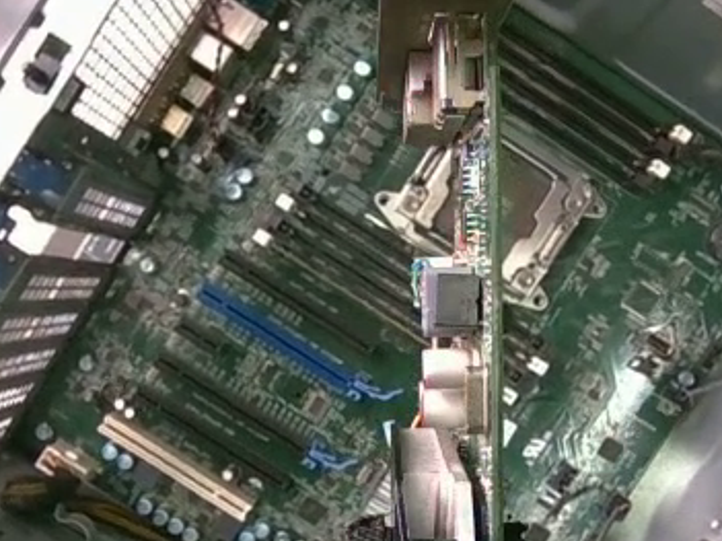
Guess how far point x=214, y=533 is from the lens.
16.1 inches.
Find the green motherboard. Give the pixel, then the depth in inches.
x=671, y=289, 16.3 inches
